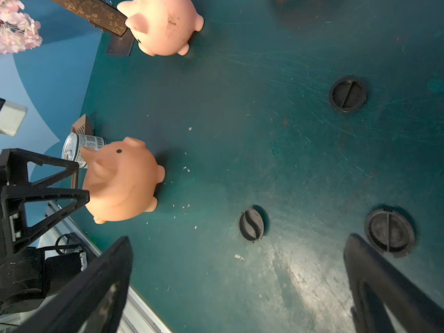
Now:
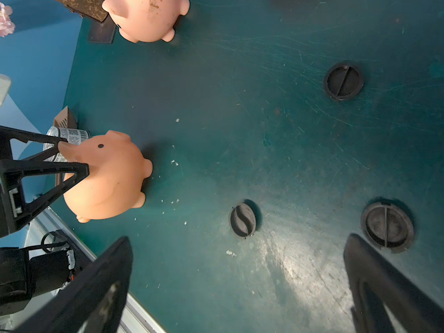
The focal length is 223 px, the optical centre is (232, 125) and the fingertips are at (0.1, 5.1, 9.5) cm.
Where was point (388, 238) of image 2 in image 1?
[390, 243]
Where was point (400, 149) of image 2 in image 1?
[401, 158]
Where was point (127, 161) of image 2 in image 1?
[142, 166]
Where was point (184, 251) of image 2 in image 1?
[194, 255]
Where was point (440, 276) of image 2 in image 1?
[440, 280]
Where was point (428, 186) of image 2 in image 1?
[428, 194]
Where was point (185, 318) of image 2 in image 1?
[193, 321]
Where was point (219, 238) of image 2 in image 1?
[228, 242]
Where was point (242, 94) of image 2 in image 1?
[252, 105]
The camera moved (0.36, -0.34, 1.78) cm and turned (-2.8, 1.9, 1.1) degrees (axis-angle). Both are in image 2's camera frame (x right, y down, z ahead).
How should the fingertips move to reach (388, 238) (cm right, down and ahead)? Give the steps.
Same point in image 1: (390, 243)
Lens distortion: small
Corrected for the turn = (390, 243) rotated by (2.8, -1.9, -1.1) degrees = (378, 224)
Disparity in y = 224 - 238 = -14 px
Pixels from centre = 224 - 125 = 99 px
Depth = (focal length × move down - pixels from centre × move ahead) / disparity = (223 × (-0.34) - 99 × 1.78) / (-14) = (-75.82 - 176.22) / (-14) = -252.04 / (-14) = 18.0 cm
Right of the camera ≈ 12.6 cm
Down from the camera ≈ 8.6 cm
Offset = (right, down, depth) - fingertips = (12.6, 8.6, 18.0) - (0.1, 5.1, 9.5) = (12.5, 3.5, 8.5) cm
Is that point where the fingertips would close? no
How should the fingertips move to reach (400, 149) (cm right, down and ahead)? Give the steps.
Same point in image 1: (401, 158)
Lens distortion: small
Corrected for the turn = (401, 158) rotated by (2.8, -1.9, -1.1) degrees = (389, 143)
Disparity in x = 389 - 400 = -11 px
Pixels from centre = 389 - 232 = 157 px
Depth = (focal length × move right - pixels from centre × move ahead) / disparity = (223 × 0.36 - 157 × 1.78) / (-11) = (80.28 - 279.46) / (-11) = -199.18 / (-11) = 18.1 cm
Right of the camera = (x - centre x) × depth / focal length = (400 - 232) × 18.1 / 223 = 13.6 cm
Down from the camera = (y - centre y) × depth / focal length = (149 - 125) × 18.1 / 223 = 1.9 cm
Offset = (right, down, depth) - fingertips = (13.6, 1.9, 18.1) - (0.1, 5.1, 9.5) = (13.5, -3.2, 8.6) cm
Is that point where the fingertips would close? no
